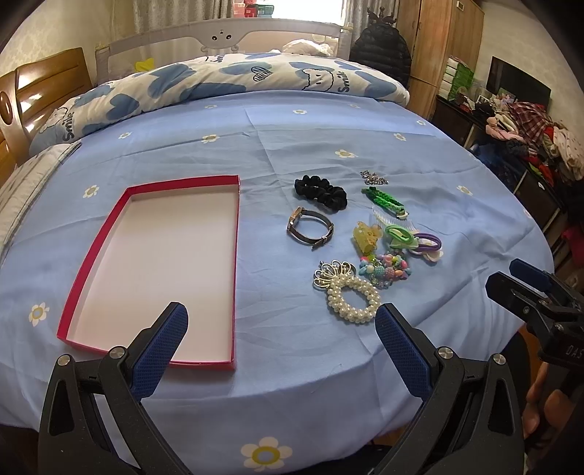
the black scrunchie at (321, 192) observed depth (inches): 13.5
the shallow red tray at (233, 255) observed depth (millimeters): 270
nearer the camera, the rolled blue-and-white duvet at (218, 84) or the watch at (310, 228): watch
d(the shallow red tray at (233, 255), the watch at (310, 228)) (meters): 0.114
